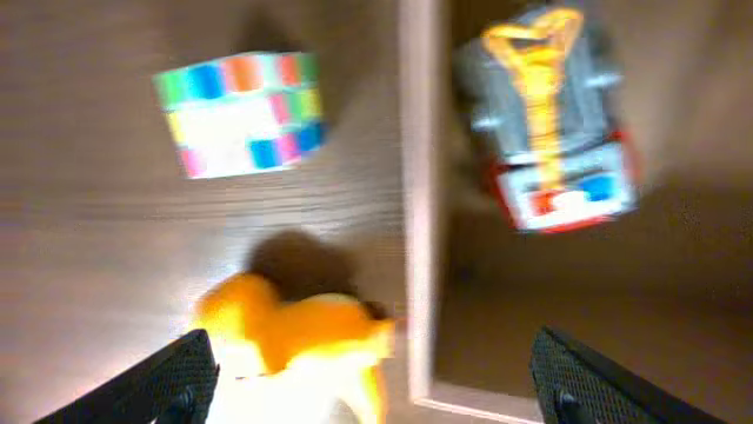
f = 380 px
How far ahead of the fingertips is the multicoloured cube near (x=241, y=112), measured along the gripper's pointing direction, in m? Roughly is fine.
Approximately 0.12 m.
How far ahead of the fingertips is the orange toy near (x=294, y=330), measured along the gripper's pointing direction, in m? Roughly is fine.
Approximately 0.12 m.
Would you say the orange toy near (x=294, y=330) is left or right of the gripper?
Left.
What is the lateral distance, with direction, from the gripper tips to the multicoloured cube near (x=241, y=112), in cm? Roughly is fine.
Left: 7 cm.
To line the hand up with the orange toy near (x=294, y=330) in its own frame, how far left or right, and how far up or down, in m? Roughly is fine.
Left: 0.05 m, down: 0.11 m.
